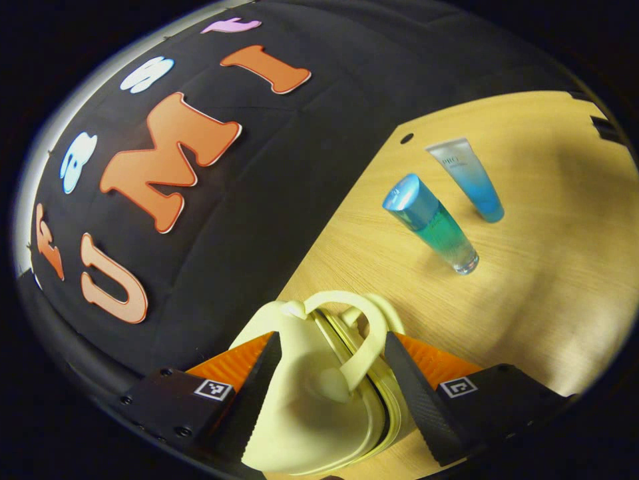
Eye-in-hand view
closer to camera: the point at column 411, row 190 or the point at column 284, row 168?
The point at column 411, row 190.
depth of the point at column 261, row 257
About 58.4 cm.
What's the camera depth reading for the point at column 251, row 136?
About 47.2 cm.
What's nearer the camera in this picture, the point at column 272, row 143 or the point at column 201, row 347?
The point at column 272, row 143.
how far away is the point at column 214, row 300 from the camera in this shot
About 56.8 cm.
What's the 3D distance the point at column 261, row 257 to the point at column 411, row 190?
About 49.8 cm.
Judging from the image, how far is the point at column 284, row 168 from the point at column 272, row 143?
About 8.6 cm.
